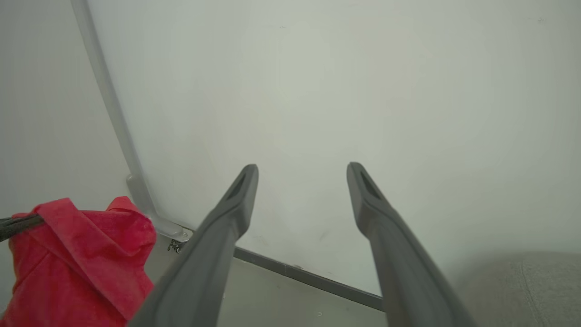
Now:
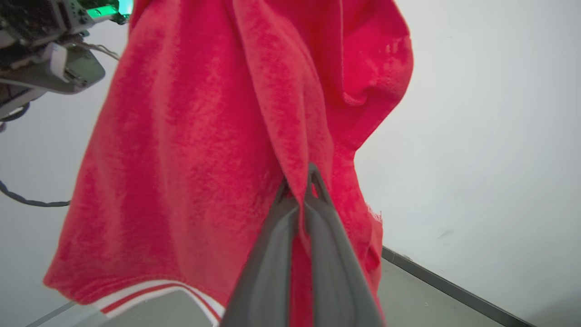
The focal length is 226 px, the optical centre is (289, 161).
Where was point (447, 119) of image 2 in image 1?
[284, 97]
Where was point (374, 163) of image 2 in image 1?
[231, 154]
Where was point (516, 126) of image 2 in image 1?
[342, 98]
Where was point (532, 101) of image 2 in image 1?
[350, 70]
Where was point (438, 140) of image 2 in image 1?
[281, 121]
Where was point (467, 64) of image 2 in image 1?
[290, 34]
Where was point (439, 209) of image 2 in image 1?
[297, 192]
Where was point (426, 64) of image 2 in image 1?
[254, 36]
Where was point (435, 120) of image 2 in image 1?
[274, 99]
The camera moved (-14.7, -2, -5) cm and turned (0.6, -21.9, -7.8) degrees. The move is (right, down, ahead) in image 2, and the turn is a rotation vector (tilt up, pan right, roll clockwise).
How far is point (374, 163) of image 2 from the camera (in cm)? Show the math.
Match in image 1: (231, 154)
Lens distortion: small
Corrected for the turn = (231, 154) rotated by (-0.6, 21.9, 7.8) degrees = (320, 155)
Parallax in x = 320 − 374 = -54 px
Pixels from centre = 320 − 289 = 31 px
Depth = (focal length × move right − pixels from centre × move ahead) ÷ parallax = (226 × (-14.7) − 31 × (-5)) ÷ (-54) = (-3322.2 − (-155)) ÷ (-54) = -3167.2 ÷ (-54) = 58.7 cm
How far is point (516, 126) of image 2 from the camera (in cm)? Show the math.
Match in image 1: (342, 98)
Lens distortion: too large to triangulate
Depth ≈ 35.7 cm
